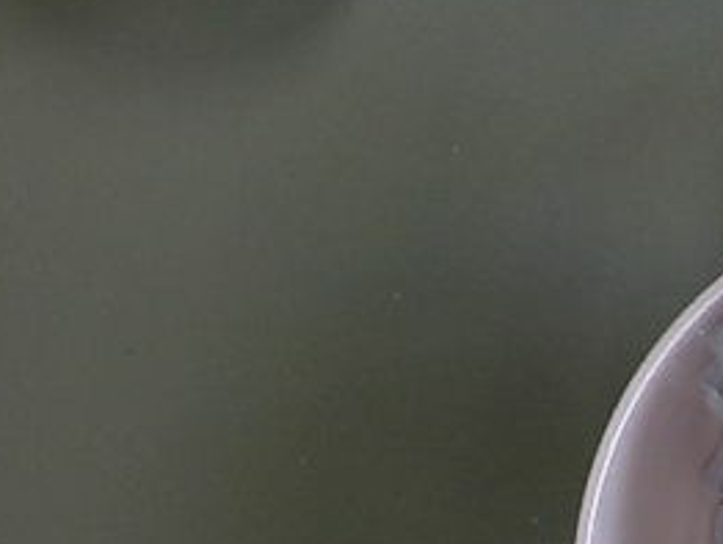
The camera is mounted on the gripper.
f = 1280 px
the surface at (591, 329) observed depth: 40.1 centimeters
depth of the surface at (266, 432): 41.3 centimeters
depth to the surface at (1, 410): 42.8 centimeters
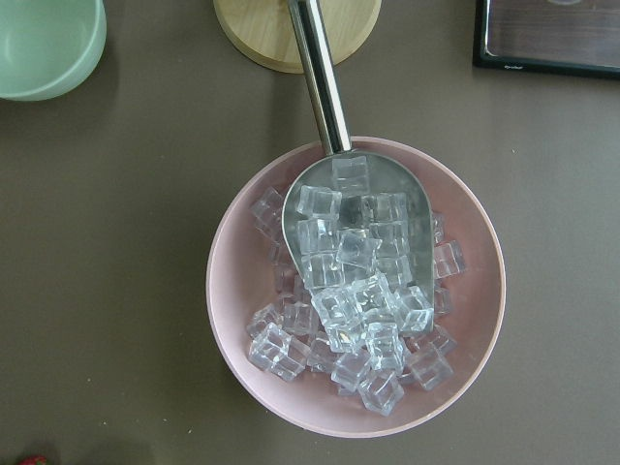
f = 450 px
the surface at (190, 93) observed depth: 40.1 centimeters
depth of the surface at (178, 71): 40.1 centimeters
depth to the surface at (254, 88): 40.2 centimeters
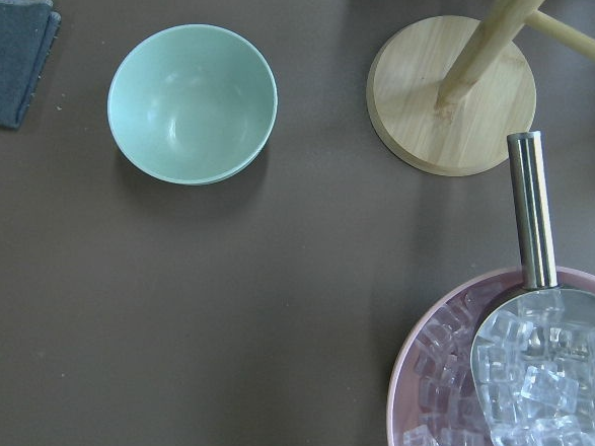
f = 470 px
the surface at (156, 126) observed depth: 40.8 centimeters
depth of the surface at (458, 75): 37.3 centimeters
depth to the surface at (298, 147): 42.2 centimeters
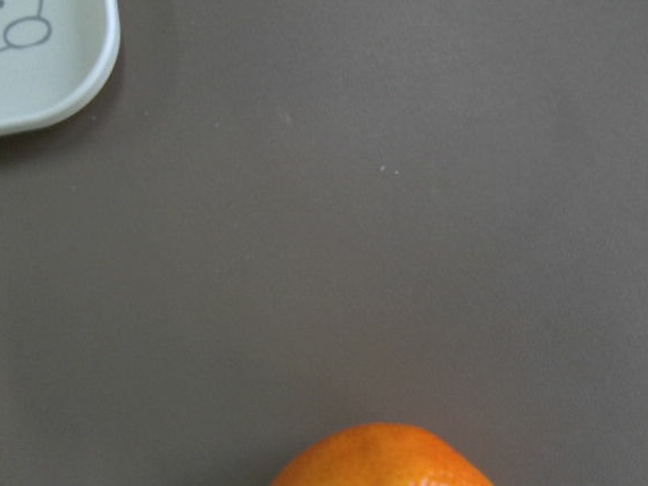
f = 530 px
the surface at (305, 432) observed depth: 17.4 centimeters
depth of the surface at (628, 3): 18.8 centimeters
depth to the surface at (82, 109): 19.4 centimeters
